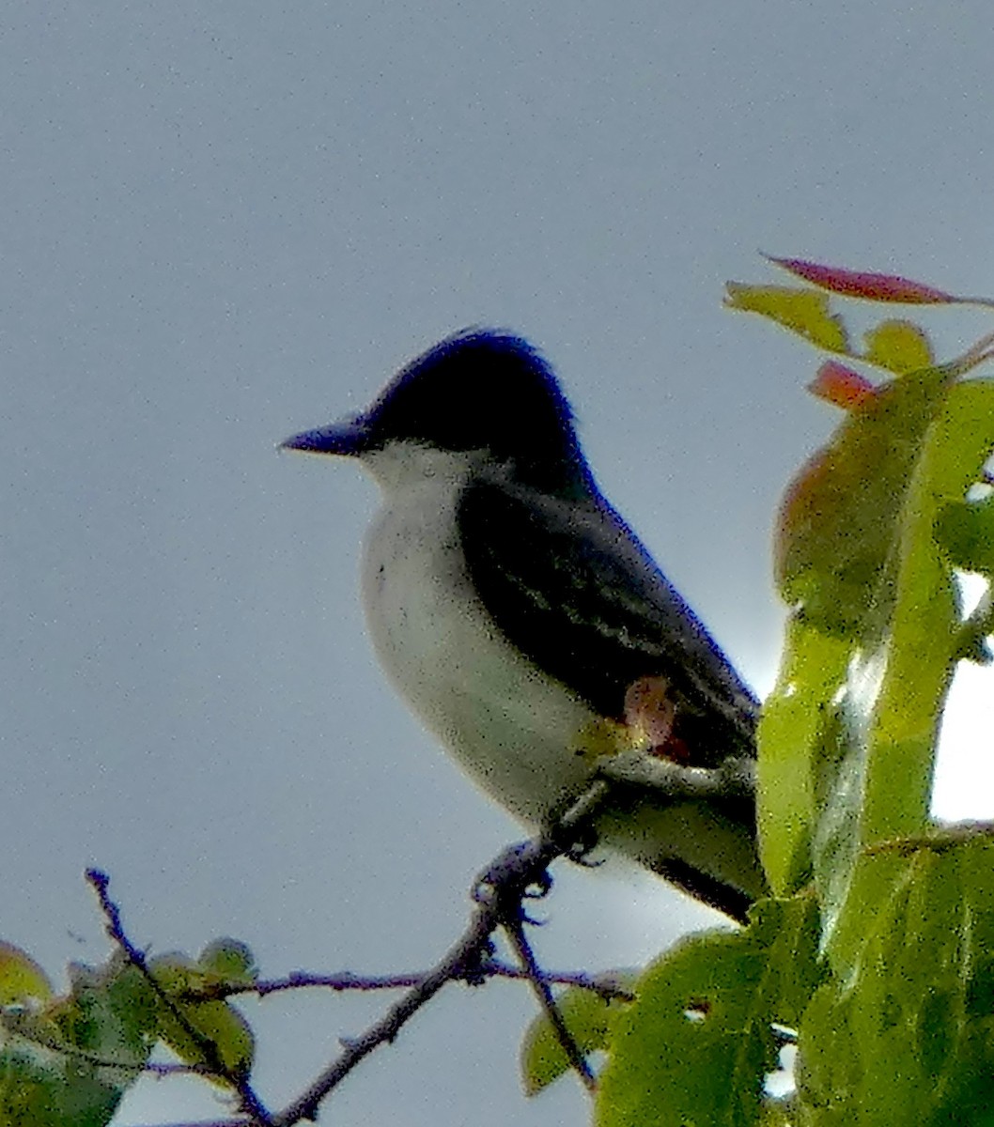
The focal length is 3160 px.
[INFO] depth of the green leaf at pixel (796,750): 484 millimeters
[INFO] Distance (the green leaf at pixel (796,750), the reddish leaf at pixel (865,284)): 75 millimeters
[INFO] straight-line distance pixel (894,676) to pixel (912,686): 3 millimeters
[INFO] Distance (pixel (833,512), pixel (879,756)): 38 millimeters
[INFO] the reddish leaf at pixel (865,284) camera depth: 497 millimeters
